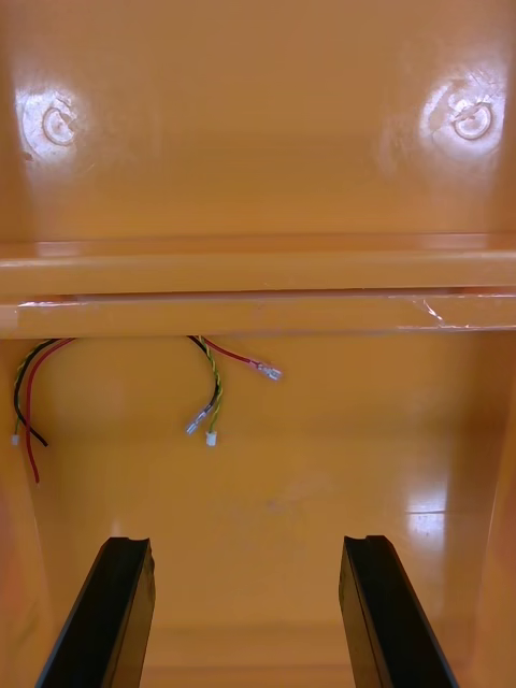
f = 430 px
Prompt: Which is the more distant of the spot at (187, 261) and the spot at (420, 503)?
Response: the spot at (420, 503)

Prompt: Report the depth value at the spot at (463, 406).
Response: around 258 mm

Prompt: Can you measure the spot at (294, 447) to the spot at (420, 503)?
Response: around 95 mm

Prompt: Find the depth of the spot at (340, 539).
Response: around 283 mm

